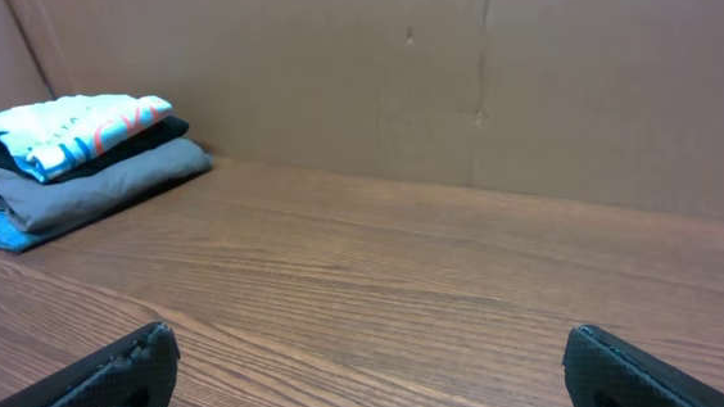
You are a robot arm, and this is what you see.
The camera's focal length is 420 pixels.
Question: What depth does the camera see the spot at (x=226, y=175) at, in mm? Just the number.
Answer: 712

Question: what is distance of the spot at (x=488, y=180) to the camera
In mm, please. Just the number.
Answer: 615

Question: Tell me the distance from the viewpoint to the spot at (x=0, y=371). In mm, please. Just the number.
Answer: 341

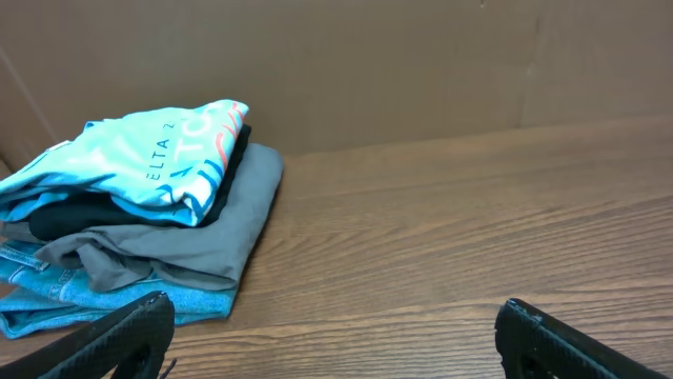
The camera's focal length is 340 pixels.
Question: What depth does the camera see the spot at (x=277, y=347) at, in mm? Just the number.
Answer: 280

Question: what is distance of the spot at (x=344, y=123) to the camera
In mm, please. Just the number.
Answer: 598

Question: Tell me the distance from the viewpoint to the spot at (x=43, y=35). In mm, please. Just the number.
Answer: 487

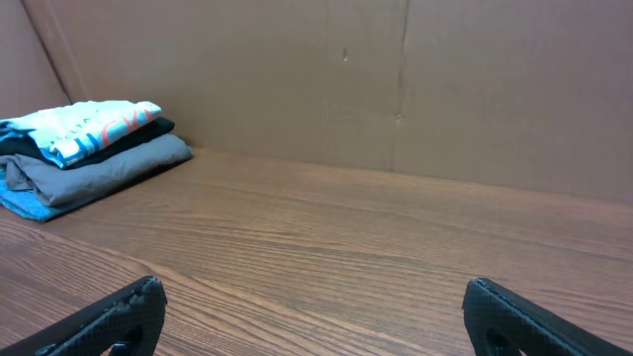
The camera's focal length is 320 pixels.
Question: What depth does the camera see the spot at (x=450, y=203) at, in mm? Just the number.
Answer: 515

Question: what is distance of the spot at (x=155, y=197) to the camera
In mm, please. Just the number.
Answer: 560

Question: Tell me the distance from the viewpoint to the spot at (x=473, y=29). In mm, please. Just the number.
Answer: 487

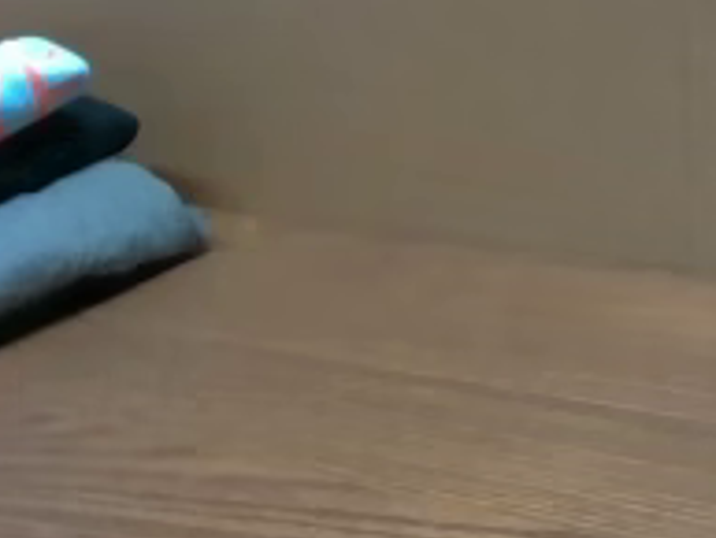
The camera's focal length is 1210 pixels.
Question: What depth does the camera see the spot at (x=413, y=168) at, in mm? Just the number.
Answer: 739

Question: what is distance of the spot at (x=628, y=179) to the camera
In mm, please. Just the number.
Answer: 658

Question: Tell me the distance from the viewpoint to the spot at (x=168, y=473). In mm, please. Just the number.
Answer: 530

